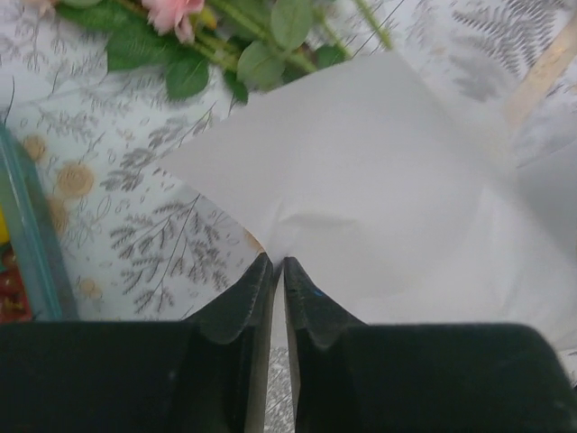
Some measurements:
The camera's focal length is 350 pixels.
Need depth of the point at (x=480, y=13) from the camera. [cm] 31.1 cm
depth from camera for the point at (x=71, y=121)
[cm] 27.9 cm
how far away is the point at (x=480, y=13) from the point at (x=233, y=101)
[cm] 23.4 cm
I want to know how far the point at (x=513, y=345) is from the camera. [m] 0.033 m
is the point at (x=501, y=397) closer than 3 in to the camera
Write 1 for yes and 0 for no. 1
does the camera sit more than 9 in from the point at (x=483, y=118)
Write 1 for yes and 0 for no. 1
